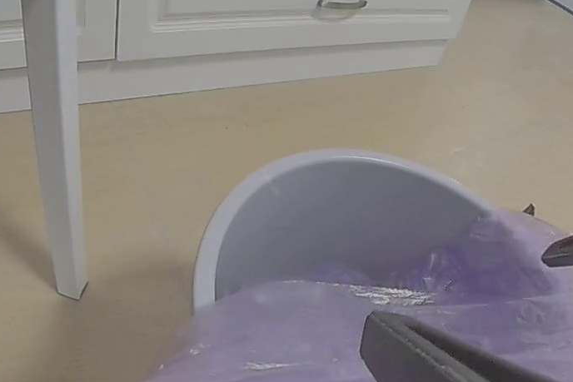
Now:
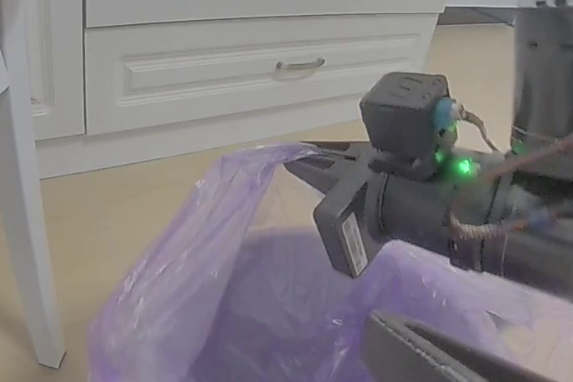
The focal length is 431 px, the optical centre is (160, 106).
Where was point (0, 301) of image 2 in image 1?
[19, 228]
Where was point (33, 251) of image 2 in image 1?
[65, 163]
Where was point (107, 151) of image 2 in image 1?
[135, 79]
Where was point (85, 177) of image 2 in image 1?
[111, 106]
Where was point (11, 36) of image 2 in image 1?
out of view
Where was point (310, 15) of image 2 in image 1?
out of view
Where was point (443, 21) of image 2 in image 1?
out of view
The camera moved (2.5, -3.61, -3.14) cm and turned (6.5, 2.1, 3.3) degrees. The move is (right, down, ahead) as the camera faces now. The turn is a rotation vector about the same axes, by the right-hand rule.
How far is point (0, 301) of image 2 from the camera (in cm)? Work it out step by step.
Same point in image 1: (19, 228)
Lens distortion: too large to triangulate
Estimated depth ≈ 49.4 cm
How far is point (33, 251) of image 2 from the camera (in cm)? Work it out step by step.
Same point in image 1: (65, 163)
Lens distortion: too large to triangulate
Estimated depth ≈ 32.5 cm
